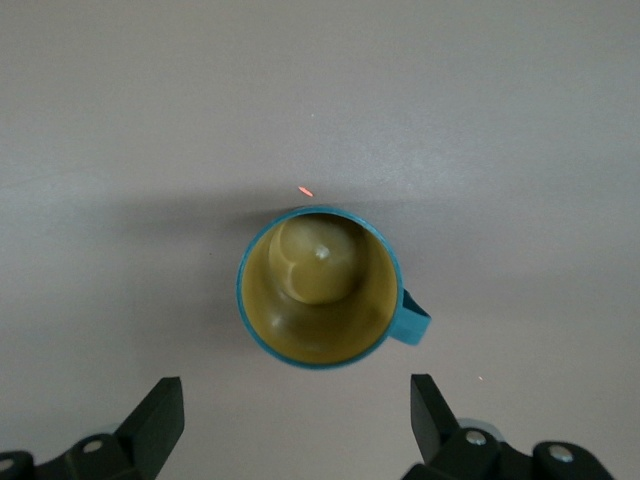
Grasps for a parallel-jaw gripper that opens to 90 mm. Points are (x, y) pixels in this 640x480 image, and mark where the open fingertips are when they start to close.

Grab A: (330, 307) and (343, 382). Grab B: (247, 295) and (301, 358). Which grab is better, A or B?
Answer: A

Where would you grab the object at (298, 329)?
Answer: [[334, 178], [338, 245]]

